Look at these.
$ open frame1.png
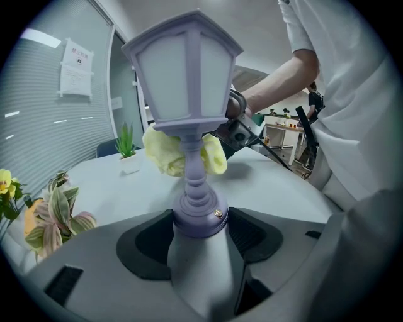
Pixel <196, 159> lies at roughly 73 millimeters from the camera.
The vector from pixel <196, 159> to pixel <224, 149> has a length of 117 millimeters.
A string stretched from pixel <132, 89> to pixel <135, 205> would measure 2238 millimeters.
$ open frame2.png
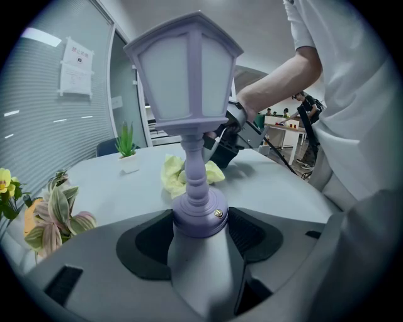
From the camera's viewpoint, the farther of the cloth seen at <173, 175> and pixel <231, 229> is the cloth seen at <173, 175>.
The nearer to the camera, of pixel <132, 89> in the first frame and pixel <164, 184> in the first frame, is pixel <164, 184> in the first frame.
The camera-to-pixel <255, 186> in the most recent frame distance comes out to 156 millimeters.
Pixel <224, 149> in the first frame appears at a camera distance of 178 millimeters.
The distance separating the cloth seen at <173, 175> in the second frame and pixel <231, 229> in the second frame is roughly 102 millimeters.
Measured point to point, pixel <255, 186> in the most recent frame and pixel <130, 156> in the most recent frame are 291 millimeters apart.
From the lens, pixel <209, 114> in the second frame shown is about 51 millimeters away.
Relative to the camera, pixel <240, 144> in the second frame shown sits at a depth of 156 millimeters.
